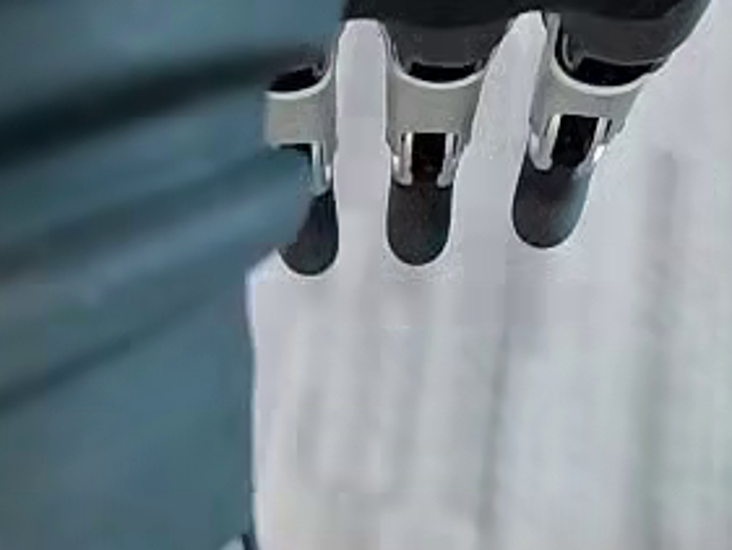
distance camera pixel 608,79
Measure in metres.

Approximately 0.131 metres.

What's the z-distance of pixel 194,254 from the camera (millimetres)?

Approximately 64 millimetres.

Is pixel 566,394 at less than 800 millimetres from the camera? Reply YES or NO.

YES.

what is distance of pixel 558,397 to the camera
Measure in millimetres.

Approximately 578 millimetres.

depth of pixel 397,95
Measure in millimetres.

Approximately 145 millimetres.

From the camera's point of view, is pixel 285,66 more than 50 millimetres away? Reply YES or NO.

YES.

